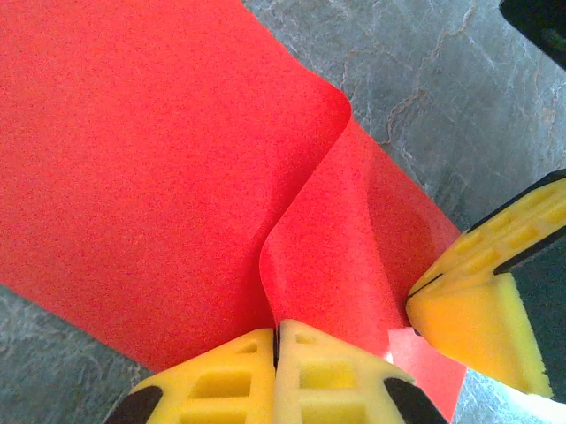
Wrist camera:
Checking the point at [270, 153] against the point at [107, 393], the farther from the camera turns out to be the point at [270, 153].
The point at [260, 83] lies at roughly 4.1 inches from the camera.
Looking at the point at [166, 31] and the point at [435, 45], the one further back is the point at [435, 45].
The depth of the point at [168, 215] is 3.4 inches.
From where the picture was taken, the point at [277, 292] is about 3.8 inches away.
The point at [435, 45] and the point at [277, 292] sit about 4.8 inches from each other.
